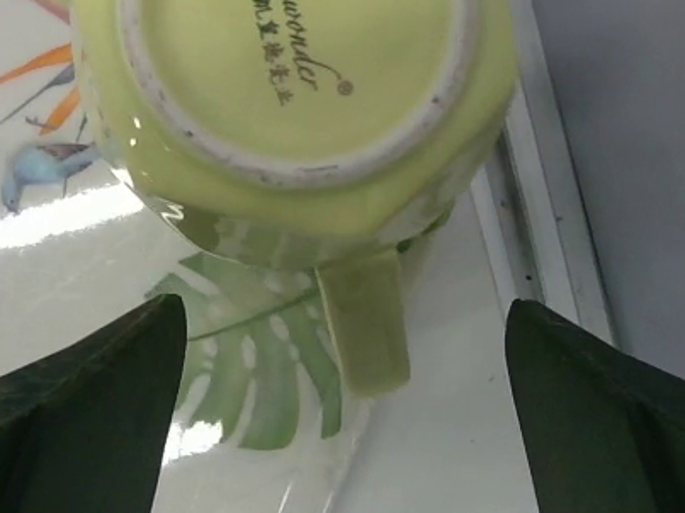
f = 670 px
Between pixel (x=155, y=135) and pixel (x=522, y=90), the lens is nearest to pixel (x=155, y=135).
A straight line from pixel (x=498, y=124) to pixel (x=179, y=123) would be 0.046 m long.
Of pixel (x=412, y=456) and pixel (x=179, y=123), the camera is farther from pixel (x=412, y=456).
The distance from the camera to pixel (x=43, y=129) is 0.192 m.
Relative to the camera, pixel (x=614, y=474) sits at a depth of 0.090 m.
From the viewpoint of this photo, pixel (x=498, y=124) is 0.097 m away.
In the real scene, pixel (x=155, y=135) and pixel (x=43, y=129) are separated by 0.123 m, point to point.
